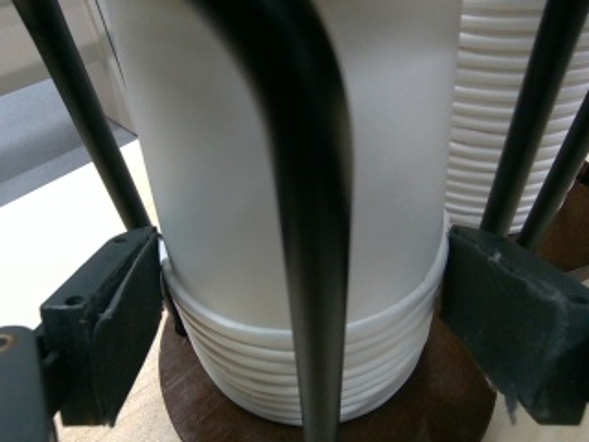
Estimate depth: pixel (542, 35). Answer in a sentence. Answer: The range from the camera to pixel (542, 35) is 7.3 centimetres.
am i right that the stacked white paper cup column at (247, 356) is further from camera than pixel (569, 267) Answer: No.
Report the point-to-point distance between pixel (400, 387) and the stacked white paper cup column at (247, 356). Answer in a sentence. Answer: Pixel (400, 387) and the stacked white paper cup column at (247, 356) sit about 5.6 centimetres from each other.
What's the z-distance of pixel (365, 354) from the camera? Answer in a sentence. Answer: Pixel (365, 354) is at a depth of 8.7 centimetres.
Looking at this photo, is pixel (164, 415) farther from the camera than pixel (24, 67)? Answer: No.
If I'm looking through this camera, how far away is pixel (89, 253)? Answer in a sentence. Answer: By my estimate, pixel (89, 253) is 17.6 centimetres from the camera.
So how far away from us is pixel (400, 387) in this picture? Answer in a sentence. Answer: The range from the camera to pixel (400, 387) is 11.2 centimetres.
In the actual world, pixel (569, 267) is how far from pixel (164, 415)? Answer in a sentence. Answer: Measured point to point, pixel (569, 267) and pixel (164, 415) are 14.2 centimetres apart.
